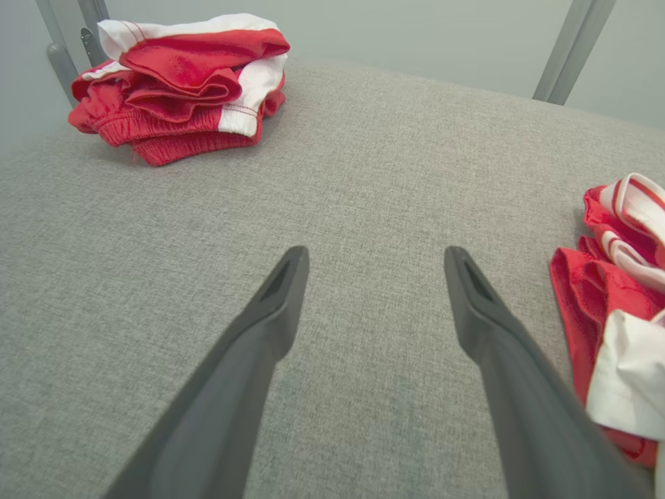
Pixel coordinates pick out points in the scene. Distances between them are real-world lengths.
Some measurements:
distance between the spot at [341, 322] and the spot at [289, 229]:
6.5 cm
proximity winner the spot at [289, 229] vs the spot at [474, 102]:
the spot at [289, 229]
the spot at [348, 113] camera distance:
28.9 cm
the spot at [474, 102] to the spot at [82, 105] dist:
32.7 cm
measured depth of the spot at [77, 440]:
13.7 cm
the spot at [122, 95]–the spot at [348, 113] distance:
16.4 cm
